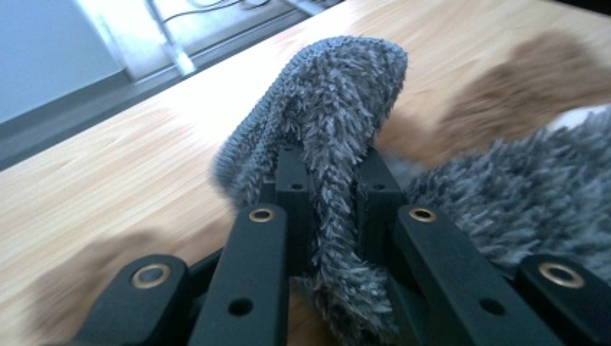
- Tell me how far into the scene the spot at pixel x=196, y=219 sits, measured from the camera.
A: 0.07 metres
B: 0.04 metres
C: 0.14 metres
D: 0.26 metres
- D
- Say which is more distant from the camera: the spot at pixel x=483, y=98 or the spot at pixel x=371, y=293.
A: the spot at pixel x=371, y=293
B: the spot at pixel x=483, y=98
- B
- How far into the scene is the spot at pixel x=343, y=244, counting from the camera?
A: 0.09 metres
B: 0.04 metres
- A
- What's the as-the-crow-flies distance from the spot at pixel x=343, y=244 to the spot at pixel x=254, y=218?
A: 0.03 metres
B: 0.01 metres
- A
